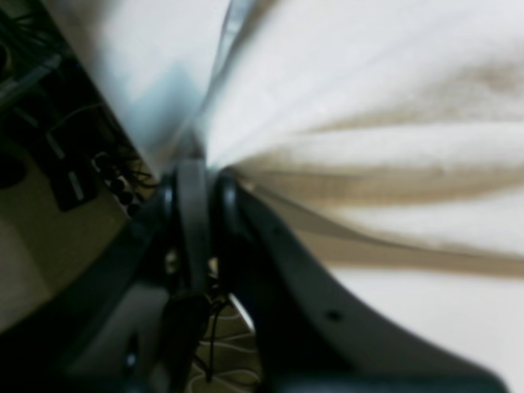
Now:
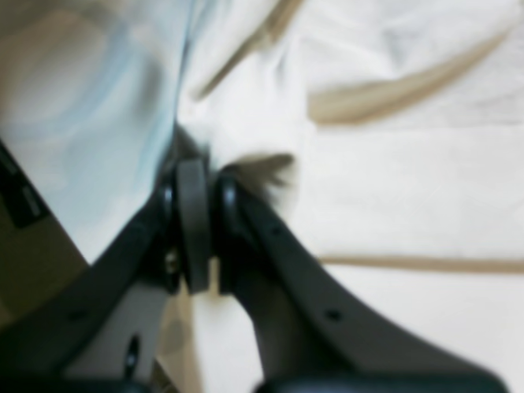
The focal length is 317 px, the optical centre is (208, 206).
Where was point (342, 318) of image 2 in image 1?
on the gripper
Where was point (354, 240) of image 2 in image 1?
[477, 230]
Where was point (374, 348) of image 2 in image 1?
on the gripper
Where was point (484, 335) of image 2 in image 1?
out of view
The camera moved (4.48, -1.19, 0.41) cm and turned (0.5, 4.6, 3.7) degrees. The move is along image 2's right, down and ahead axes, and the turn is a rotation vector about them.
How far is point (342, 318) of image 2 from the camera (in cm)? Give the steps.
Match in image 1: it moves with the camera, so can't triangulate
Depth by eye ≈ 5.7 cm
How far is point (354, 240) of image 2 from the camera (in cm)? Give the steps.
Match in image 1: (477, 230)
Lens distortion: small
Corrected for the turn = (477, 230) rotated by (-0.5, -4.6, -3.7) degrees = (437, 216)
Disparity in x = 437 - 354 = 83 px
Pixels from centre = 437 - 208 = 229 px
Depth = (focal length × move right - pixels from centre × move ahead) / disparity = (317 × 4.48 - 229 × 0.41) / 83 = (1420.16 - 93.89) / 83 = 1326.27 / 83 = 16.0 cm
